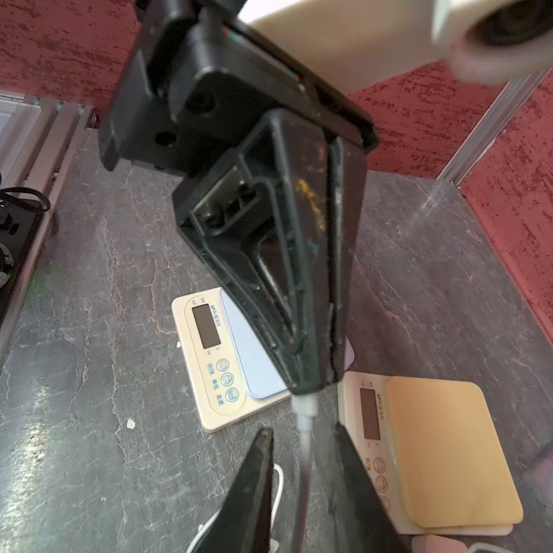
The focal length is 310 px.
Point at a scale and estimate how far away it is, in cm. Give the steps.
Location: (238, 385)
Opposite edges: (192, 294), (248, 415)
Apparent size = sqrt((248 - 192)**2 + (415 - 294)**2) = 133 px
Real size ~ 13.6 cm
Depth = focal length * real size / apparent size = 310 * 13.6 / 133 = 31.7 cm
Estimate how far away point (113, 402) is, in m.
0.289
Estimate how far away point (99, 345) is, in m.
0.312
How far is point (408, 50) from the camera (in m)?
0.091
